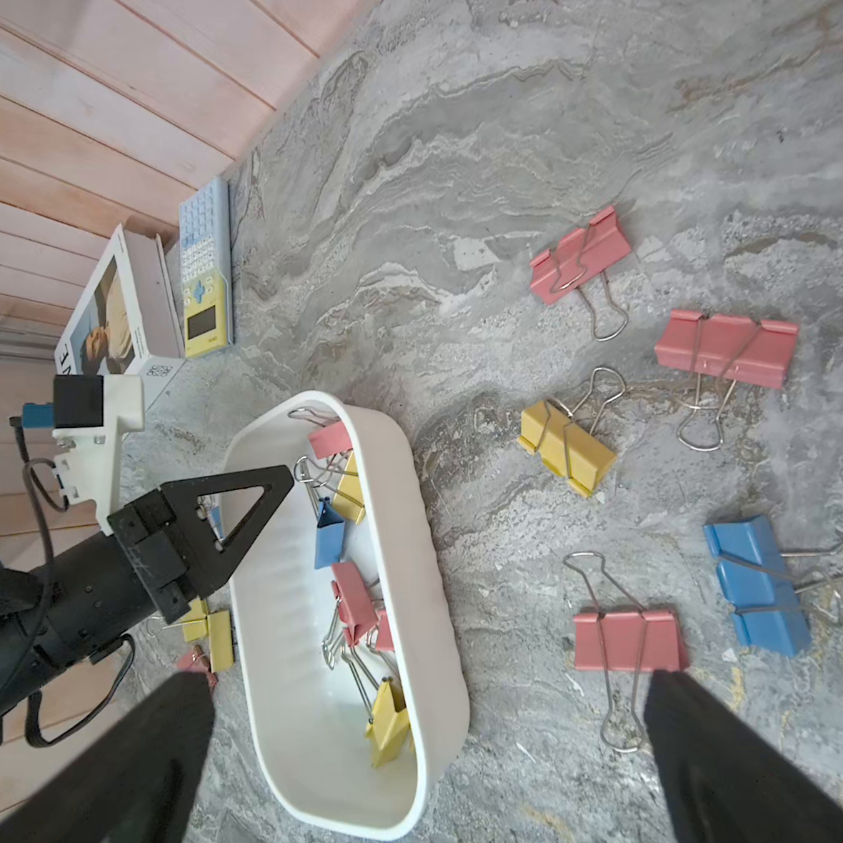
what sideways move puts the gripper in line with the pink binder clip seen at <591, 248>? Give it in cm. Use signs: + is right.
7.9
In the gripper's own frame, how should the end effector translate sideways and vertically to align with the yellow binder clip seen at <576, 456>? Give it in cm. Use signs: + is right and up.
7.3, -3.8
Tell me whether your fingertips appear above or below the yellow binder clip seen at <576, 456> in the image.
below
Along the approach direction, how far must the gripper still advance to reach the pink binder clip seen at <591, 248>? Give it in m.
0.193
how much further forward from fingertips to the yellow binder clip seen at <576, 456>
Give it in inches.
6.0
